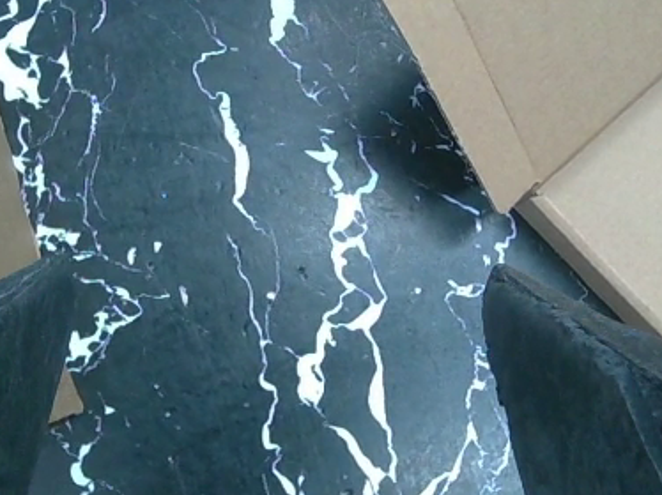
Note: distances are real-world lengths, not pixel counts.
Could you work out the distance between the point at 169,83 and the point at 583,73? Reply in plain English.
Looks like 17.1 cm.
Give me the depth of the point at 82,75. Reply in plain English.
It's about 30.2 cm away.
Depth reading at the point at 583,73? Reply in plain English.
It's 25.5 cm away.
